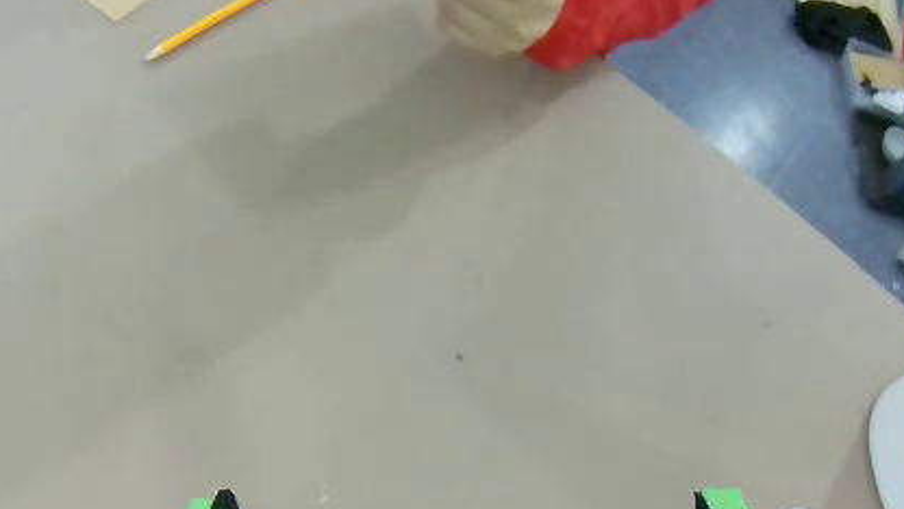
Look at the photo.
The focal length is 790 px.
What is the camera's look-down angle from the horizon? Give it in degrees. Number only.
62
